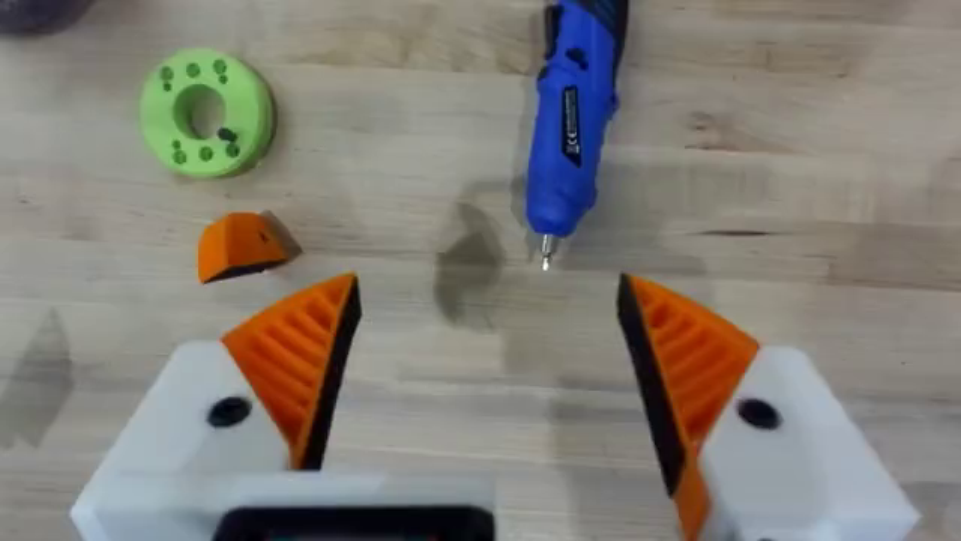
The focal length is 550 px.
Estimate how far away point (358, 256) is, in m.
0.41
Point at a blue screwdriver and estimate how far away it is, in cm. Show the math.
Location: (586, 23)
Endpoints: (535, 129), (603, 137)
Size in the image = sqrt((603 - 535)^2 + (137 - 129)^2) = 68 px
Real size: about 4.6 cm
Depth = focal length * real size / size in the image = 550 * 4.6 / 68 = 37.2 cm
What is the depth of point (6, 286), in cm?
41.7
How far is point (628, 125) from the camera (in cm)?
39.7
